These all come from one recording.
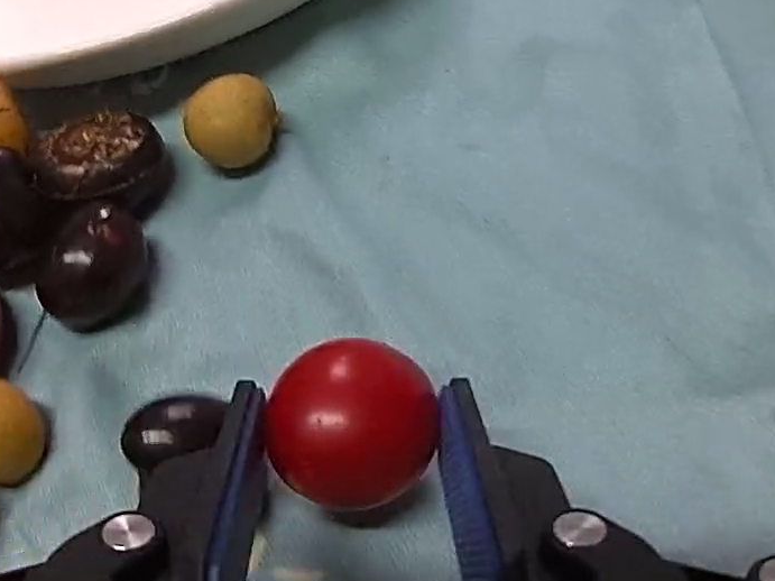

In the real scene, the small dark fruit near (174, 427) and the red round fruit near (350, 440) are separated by 4.8 cm, point to point.
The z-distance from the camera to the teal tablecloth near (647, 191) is 17.3 cm.
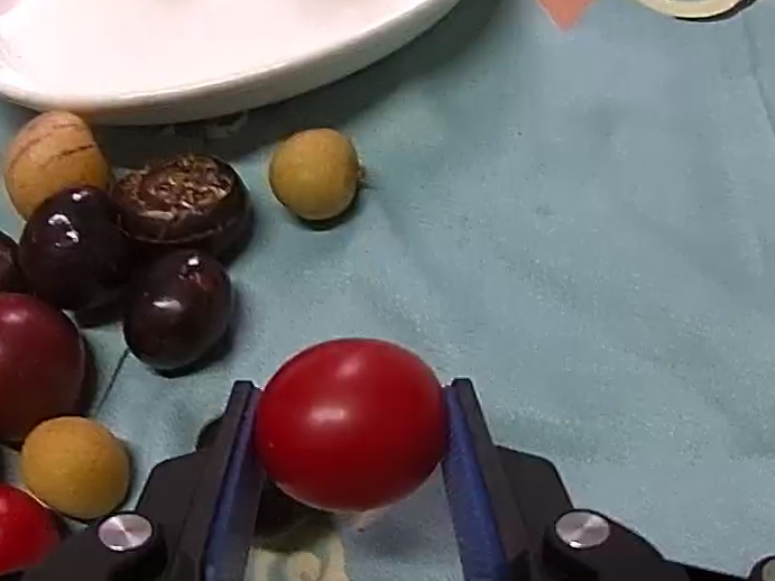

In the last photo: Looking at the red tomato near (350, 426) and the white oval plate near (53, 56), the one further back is the white oval plate.
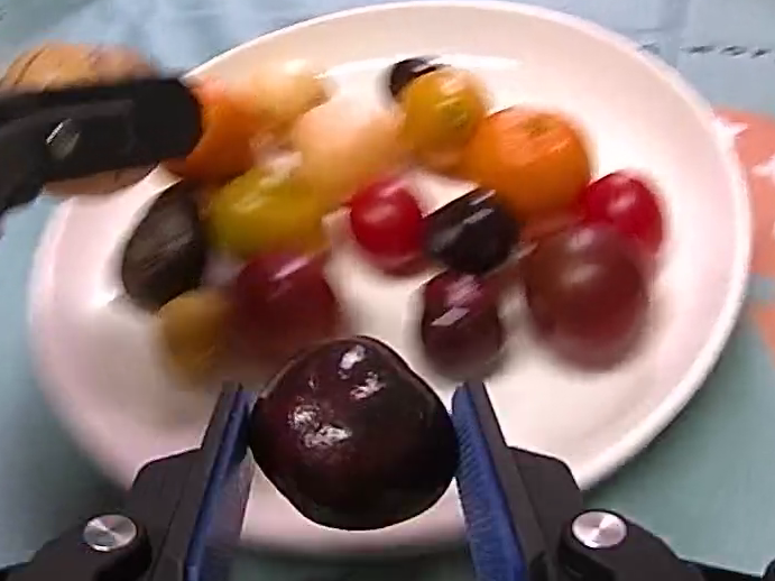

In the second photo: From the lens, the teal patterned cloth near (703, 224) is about 18.8 cm away.
